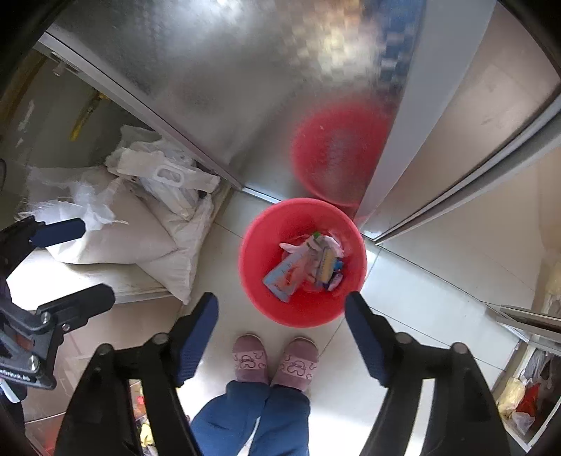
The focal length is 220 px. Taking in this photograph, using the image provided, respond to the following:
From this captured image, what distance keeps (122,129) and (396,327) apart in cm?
84.8

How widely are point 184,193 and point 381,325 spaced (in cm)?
49.3

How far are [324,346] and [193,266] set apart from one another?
17.06 inches

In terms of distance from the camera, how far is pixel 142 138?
0.332 m

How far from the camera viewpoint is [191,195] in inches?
18.92

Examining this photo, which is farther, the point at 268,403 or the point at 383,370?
the point at 268,403

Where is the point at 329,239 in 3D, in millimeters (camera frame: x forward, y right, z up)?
(499, 110, 0)

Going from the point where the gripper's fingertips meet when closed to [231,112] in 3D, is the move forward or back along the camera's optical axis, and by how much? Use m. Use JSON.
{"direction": "forward", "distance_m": 0.052}

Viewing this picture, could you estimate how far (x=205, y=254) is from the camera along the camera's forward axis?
25.65 inches

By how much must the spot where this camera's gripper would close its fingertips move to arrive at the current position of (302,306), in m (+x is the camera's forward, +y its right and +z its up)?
(0.309, 0.039, -0.108)

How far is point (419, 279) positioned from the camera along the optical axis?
1.731 ft

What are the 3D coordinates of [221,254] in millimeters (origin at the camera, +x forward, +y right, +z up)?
(641, -192, -47)

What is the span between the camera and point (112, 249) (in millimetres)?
330

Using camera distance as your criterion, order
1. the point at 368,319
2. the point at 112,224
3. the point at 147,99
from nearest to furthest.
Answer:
the point at 368,319, the point at 147,99, the point at 112,224

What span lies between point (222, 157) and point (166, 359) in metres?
0.352

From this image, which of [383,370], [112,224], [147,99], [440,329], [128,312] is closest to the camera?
[383,370]

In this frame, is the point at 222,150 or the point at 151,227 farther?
the point at 151,227

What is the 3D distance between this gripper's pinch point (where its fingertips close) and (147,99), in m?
0.280

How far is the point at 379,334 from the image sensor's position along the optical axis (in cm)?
7.9

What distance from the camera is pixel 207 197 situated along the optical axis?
0.518 meters

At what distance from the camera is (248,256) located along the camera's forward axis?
38.9cm

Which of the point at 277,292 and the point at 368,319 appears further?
the point at 277,292

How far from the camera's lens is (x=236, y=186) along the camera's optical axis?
0.544m

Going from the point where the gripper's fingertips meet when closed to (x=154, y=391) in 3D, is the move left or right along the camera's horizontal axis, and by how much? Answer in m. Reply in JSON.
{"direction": "left", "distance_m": 0.047}

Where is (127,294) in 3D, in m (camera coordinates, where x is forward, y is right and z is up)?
(0.367, -0.344, -0.122)

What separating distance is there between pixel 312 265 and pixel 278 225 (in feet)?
0.461

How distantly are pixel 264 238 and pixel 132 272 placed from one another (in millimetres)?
344
